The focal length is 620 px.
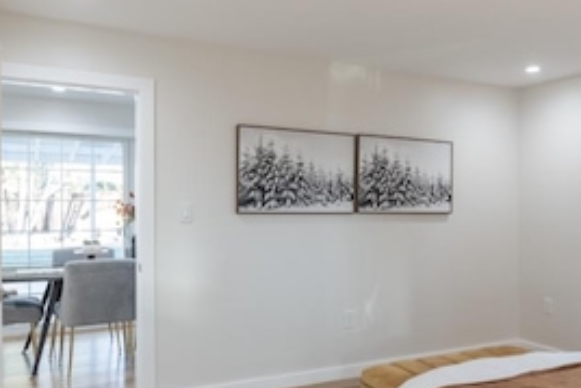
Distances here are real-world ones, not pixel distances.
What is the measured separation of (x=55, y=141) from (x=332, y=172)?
408cm

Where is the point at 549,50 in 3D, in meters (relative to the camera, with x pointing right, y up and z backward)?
(1.78, 0.99, -4.05)

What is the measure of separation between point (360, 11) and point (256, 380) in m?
2.57

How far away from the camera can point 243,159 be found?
4.32 metres

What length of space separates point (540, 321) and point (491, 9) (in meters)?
3.01

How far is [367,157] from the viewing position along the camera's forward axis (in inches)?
186

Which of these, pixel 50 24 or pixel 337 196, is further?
pixel 337 196

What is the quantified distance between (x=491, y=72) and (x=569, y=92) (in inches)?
27.5

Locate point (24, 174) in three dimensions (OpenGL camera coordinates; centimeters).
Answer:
(-292, 25, -726)

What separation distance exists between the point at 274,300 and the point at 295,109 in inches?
53.7

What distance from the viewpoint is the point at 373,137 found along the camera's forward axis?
4750mm

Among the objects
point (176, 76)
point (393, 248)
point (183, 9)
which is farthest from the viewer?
point (393, 248)

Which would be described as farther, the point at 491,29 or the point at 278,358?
the point at 278,358

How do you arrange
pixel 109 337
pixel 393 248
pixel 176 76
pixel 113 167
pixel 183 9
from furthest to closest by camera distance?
pixel 113 167 > pixel 109 337 > pixel 393 248 > pixel 176 76 > pixel 183 9

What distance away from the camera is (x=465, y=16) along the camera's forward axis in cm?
338

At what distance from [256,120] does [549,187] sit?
100 inches

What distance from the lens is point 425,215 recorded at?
4988 mm

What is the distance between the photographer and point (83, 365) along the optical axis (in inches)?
208

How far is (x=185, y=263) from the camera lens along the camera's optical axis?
164 inches

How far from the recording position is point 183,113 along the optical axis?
13.6 ft

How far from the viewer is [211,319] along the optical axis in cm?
426

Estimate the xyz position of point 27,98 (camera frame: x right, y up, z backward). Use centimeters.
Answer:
(-281, 106, -697)

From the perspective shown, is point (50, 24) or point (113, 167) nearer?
point (50, 24)
